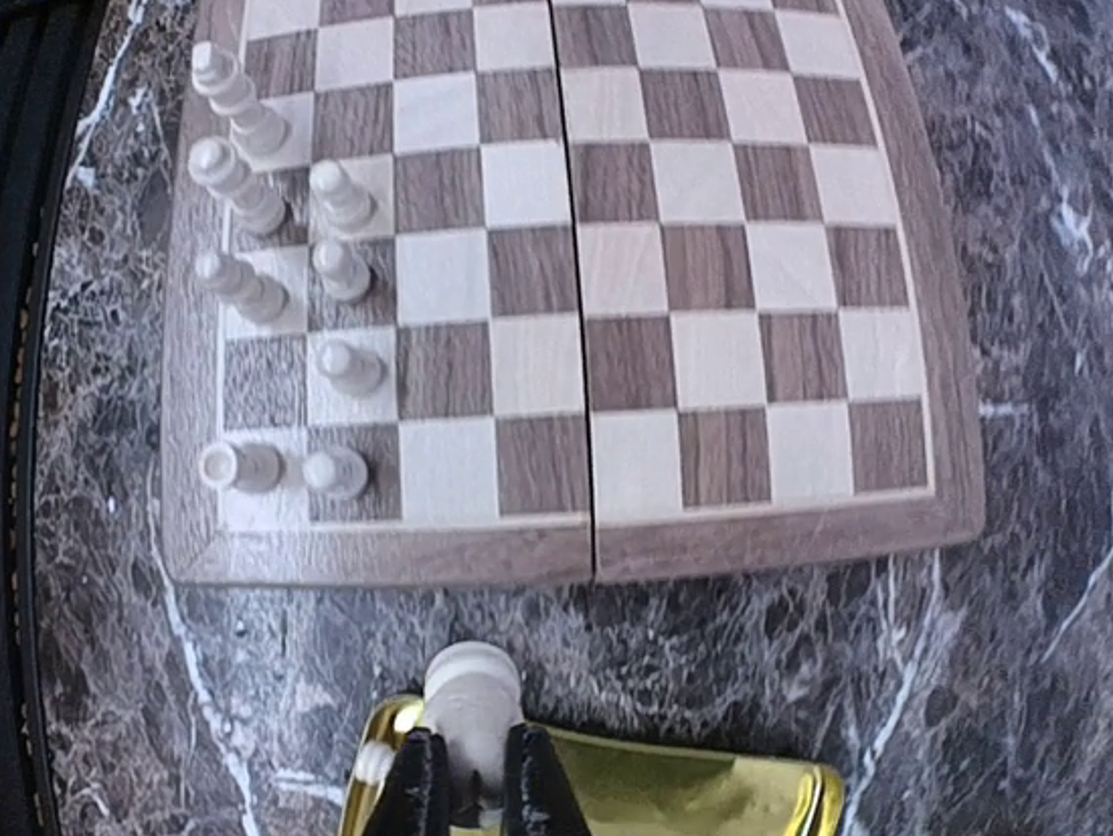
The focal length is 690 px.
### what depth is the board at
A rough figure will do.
approx. 21 centimetres

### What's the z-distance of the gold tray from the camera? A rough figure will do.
approx. 21 centimetres

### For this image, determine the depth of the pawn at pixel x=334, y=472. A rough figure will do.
approx. 19 centimetres

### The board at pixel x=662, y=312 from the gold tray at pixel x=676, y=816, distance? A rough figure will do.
approx. 18 centimetres

